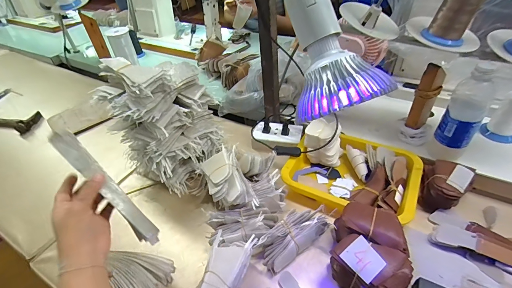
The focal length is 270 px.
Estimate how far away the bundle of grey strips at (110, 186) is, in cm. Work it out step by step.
Edges: (54, 130), (157, 242)
Real size ≈ 22.0 cm
Size in pixels = sqrt((157 - 54)^2 + (242 - 130)^2) = 152 px
Distance = focal length * real size / size in pixels = 270 * 22.0 / 152 = 39.1 cm
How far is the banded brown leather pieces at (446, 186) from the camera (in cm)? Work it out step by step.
Edges: (421, 183), (473, 183)
Real size ≈ 10.0 cm
Size in pixels = 473 - 421 = 52 px
Distance = focal length * real size / size in pixels = 270 * 10.0 / 52 = 51.9 cm
